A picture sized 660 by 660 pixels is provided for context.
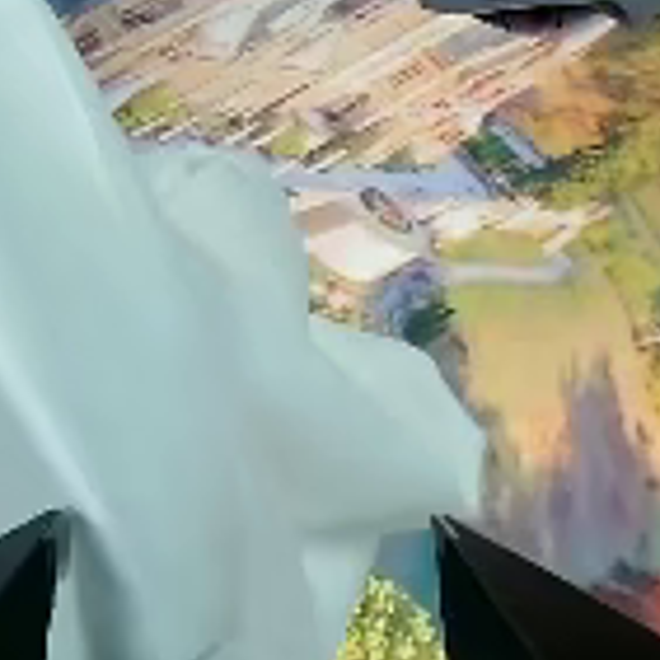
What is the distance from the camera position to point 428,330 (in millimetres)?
510

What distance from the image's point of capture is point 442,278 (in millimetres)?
528

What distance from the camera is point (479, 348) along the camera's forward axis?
0.50m

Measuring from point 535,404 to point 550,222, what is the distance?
4.22 inches

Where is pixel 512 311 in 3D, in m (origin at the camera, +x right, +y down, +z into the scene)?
(0.085, -0.008, 0.512)

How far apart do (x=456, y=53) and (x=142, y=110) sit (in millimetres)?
178

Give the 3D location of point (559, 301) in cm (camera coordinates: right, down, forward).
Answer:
(10.6, -1.2, 51.4)

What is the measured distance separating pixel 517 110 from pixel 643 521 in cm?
24.6

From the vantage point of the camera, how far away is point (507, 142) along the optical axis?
0.58 meters

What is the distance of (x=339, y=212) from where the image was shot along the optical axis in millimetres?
559

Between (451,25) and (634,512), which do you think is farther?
(451,25)

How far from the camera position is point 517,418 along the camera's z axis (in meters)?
0.48

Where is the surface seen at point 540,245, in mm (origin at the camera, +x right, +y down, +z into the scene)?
(101, -40, 535)

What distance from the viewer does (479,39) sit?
2.058 feet

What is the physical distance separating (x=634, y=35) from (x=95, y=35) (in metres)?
0.31

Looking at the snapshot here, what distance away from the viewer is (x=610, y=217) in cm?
54.2

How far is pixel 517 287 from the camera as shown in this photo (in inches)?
20.51

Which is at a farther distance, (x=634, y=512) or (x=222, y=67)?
(x=222, y=67)

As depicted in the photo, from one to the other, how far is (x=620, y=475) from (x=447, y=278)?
0.423ft

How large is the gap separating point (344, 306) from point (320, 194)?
0.07m
